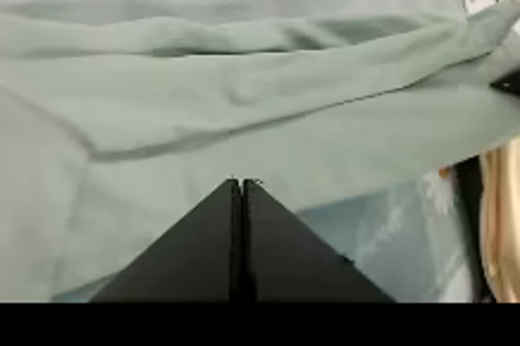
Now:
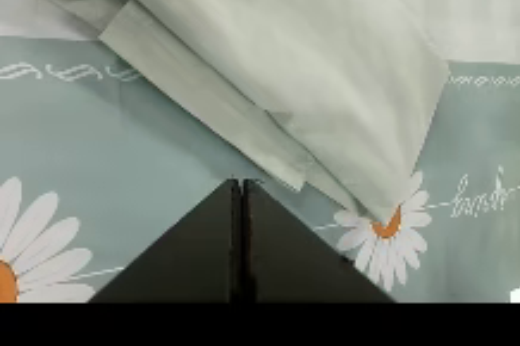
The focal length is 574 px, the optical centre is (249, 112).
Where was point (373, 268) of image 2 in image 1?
out of view
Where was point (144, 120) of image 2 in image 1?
out of view
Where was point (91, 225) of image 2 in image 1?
out of view
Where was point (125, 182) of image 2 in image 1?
out of view
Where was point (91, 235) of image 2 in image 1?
out of view
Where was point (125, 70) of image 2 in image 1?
out of view
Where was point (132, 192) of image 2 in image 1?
out of view
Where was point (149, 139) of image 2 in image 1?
out of view
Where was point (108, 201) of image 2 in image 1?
out of view
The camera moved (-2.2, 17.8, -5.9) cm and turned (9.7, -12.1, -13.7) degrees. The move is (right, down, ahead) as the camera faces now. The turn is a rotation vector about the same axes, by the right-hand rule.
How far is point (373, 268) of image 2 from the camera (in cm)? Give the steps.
Match in image 1: out of view, so can't triangulate
Estimated depth ≈ 46.3 cm
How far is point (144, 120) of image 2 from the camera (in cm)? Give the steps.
Match in image 1: out of view, so can't triangulate
Estimated depth ≈ 35.1 cm
